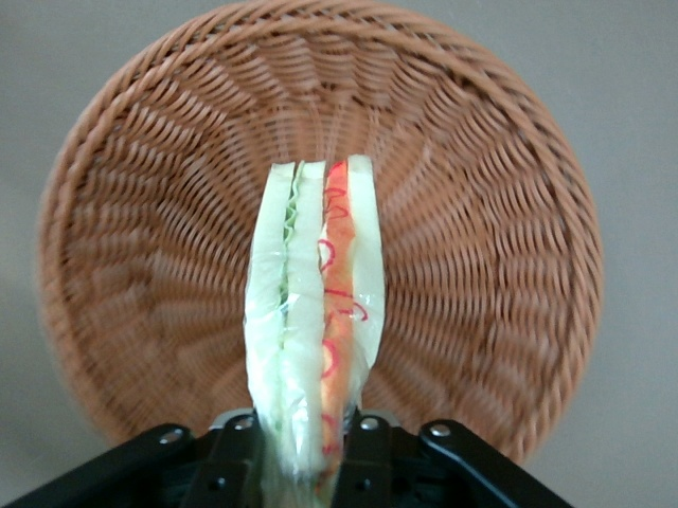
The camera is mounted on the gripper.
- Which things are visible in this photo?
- The photo shows a round wicker basket, a wrapped sandwich, a black gripper and a plain grey surface.
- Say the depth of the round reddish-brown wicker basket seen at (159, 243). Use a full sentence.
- The camera sees the round reddish-brown wicker basket seen at (159, 243) at a depth of 25.5 cm.
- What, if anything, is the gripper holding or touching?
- The gripper appears to be holding a sandwich in clear plastic wrapping.
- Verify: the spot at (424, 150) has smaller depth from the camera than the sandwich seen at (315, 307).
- nope
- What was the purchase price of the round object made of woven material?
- The photo cannot show that.
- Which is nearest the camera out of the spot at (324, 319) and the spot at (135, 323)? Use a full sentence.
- From the camera's viewpoint, the closer of the spot at (324, 319) and the spot at (135, 323) is the spot at (324, 319).
